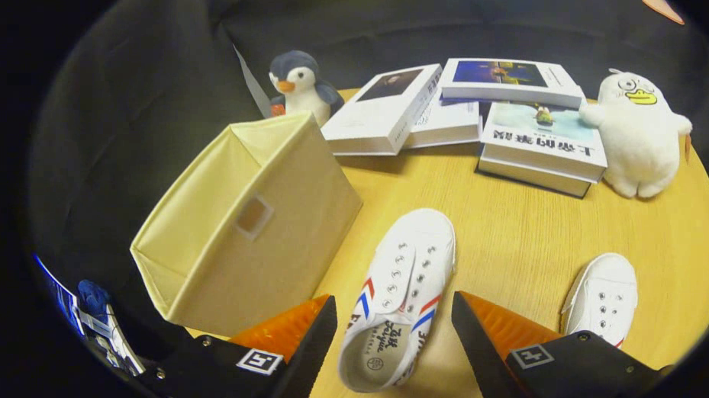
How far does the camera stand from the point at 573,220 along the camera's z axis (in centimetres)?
21.4

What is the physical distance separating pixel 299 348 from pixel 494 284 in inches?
8.55

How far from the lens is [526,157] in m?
0.24

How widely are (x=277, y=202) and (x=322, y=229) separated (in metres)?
0.09

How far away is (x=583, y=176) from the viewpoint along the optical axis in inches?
7.99

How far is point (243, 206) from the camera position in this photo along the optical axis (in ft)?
0.64

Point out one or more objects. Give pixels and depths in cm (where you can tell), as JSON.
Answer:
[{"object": "wooden table", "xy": [530, 235], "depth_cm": 23.4}, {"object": "white duck plush", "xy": [640, 131]}, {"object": "white canvas shoe", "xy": [397, 296], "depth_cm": 21.0}, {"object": "cream fabric storage box", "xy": [247, 223], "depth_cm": 20.0}, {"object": "penguin plush", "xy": [300, 88], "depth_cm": 42.6}]

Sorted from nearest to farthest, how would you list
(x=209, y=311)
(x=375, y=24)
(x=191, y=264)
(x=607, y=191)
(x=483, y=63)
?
(x=209, y=311) → (x=607, y=191) → (x=191, y=264) → (x=483, y=63) → (x=375, y=24)

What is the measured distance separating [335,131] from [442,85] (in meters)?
0.19

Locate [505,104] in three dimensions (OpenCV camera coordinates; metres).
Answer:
(0.217, -0.164, 0.296)

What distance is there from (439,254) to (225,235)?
19.2 cm

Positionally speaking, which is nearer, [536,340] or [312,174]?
[536,340]

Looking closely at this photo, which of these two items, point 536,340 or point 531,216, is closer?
point 536,340

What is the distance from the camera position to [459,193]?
1.034ft

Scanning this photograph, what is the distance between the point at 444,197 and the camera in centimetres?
32.0

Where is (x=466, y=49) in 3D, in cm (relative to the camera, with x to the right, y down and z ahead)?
(25.0, -41.7, 45.2)

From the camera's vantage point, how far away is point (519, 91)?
277 mm

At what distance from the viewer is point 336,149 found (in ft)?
1.25
